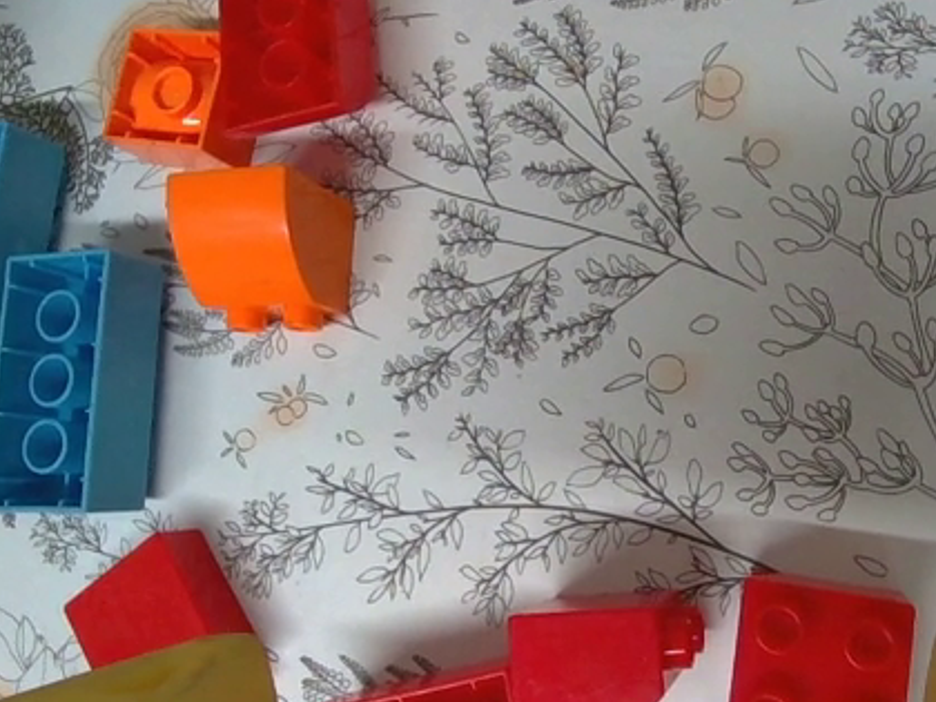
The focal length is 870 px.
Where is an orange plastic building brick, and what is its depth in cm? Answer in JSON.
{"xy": [264, 239], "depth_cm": 19.4}
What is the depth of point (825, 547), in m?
0.18
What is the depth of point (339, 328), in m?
0.22
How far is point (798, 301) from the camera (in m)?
0.19
